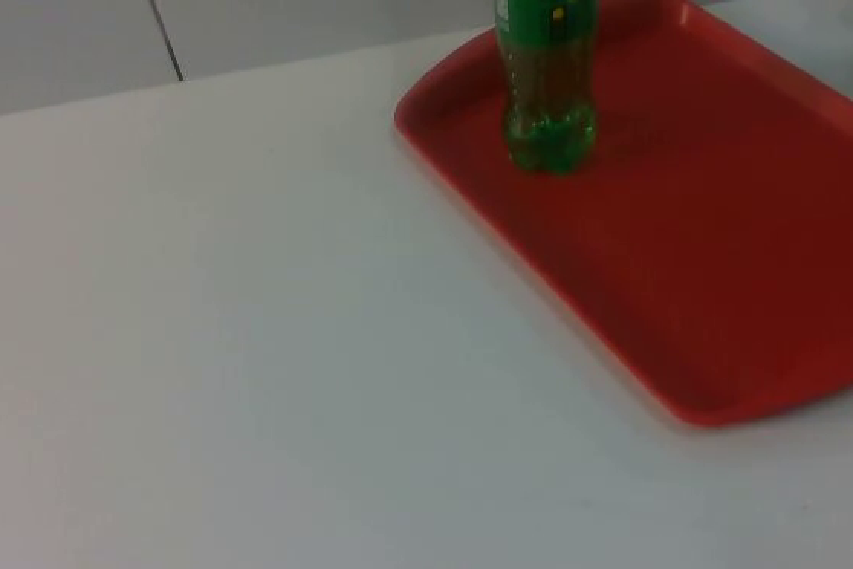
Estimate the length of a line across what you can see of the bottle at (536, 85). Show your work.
Real size ≈ 5.1 cm
Opposite edges: (508, 85), (590, 85)
Apparent size = 590 - 508 = 82 px
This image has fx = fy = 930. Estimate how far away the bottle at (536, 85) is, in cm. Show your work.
Depth = focal length · real size / apparent size = 930 · 5.1 / 82 = 57.8 cm
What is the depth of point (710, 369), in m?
0.505
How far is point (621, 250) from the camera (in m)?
0.566
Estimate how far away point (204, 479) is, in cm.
48.2
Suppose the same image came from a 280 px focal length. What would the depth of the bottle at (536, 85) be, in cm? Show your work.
Depth = focal length · real size / apparent size = 280 · 5.1 / 82 = 17.4 cm
